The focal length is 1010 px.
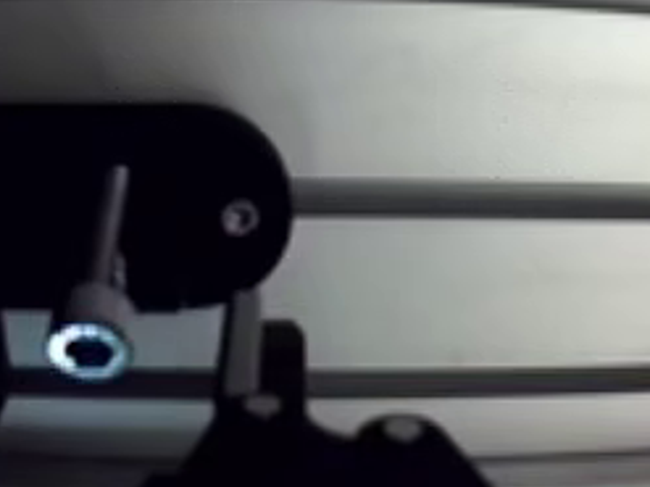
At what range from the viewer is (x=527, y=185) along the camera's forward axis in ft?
0.76

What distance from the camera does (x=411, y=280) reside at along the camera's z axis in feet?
0.77

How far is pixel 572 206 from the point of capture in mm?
233

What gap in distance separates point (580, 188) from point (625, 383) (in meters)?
0.06

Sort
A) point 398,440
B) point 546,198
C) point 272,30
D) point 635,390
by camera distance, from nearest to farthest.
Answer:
point 398,440, point 272,30, point 546,198, point 635,390

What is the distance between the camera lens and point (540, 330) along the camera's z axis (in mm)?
243

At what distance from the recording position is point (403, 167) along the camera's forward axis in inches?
8.72

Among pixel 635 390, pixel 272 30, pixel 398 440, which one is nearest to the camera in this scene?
pixel 398 440

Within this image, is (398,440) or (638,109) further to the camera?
(638,109)

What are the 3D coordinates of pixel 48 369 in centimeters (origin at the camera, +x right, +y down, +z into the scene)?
(-6.8, 3.1, 24.0)

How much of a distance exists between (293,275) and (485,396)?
0.204ft

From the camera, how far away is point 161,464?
25.2cm

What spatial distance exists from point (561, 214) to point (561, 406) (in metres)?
0.05

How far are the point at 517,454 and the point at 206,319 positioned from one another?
9.1cm

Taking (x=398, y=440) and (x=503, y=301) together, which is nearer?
(x=398, y=440)

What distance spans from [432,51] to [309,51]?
26mm

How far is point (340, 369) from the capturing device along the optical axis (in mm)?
244

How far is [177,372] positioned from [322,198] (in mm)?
58

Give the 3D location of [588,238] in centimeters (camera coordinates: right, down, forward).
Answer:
(6.2, -0.1, 23.3)

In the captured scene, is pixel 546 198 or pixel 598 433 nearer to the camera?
pixel 546 198

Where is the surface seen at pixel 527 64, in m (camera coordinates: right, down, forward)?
(0.044, -0.039, 0.213)

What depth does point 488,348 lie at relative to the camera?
0.24m

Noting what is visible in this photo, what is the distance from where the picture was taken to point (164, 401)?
24.6 centimetres
